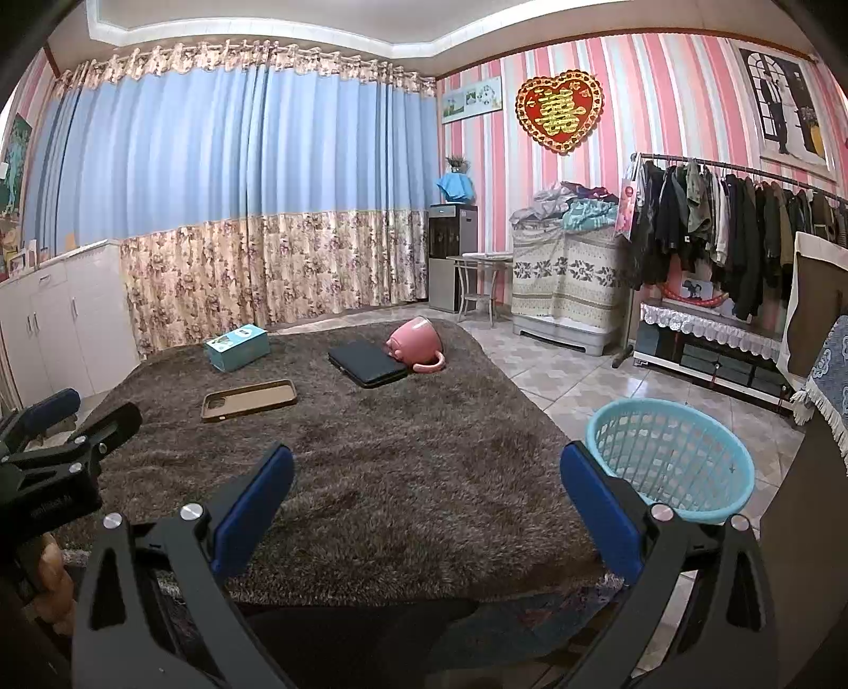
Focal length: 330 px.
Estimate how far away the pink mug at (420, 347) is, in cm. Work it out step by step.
True size ≈ 7.8 cm
Edge pixels: (396, 359), (439, 338)
Size in pixels = √((439 - 396)² + (359 - 338)²) = 48 px
Distance = focal length · true size / size in pixels = 330 · 7.8 / 48 = 53.6 cm
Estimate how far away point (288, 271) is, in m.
2.498
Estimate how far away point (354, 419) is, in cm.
39.8
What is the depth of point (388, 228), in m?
2.948
